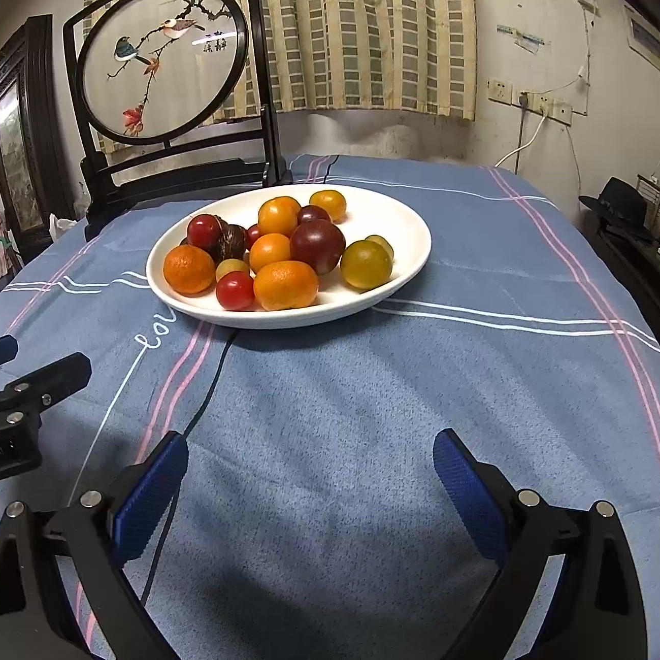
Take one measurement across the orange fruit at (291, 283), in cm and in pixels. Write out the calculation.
Actual size ≈ 4.3 cm
Edges: (253, 288), (318, 281)
Size in pixels = √((318 − 253)² + (288 − 281)²) = 65 px
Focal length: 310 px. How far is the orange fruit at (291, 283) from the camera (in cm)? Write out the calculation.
Depth = focal length × actual size ÷ size in pixels = 310 × 4.3 ÷ 65 = 20.5 cm
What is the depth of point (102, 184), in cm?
42.9
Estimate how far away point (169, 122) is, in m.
0.352
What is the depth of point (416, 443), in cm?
15.2
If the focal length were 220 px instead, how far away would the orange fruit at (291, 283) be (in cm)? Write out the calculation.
Depth = focal length × actual size ÷ size in pixels = 220 × 4.3 ÷ 65 = 14.6 cm
